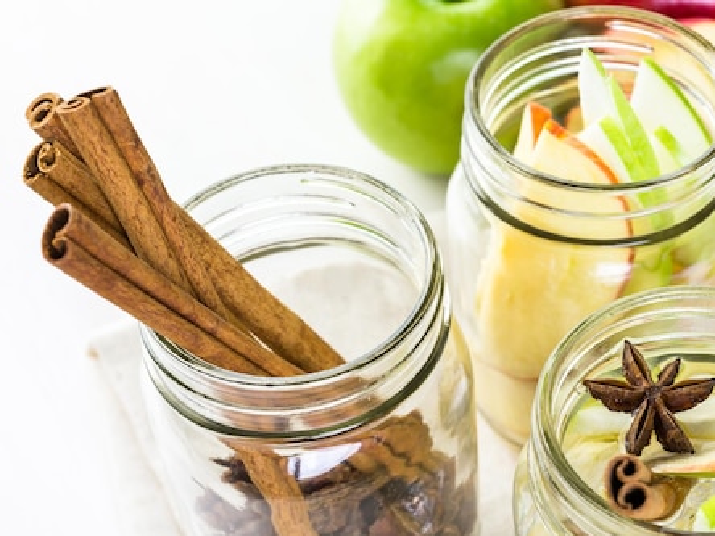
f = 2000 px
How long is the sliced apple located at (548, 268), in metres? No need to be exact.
0.07
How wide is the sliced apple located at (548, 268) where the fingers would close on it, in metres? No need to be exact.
0.04
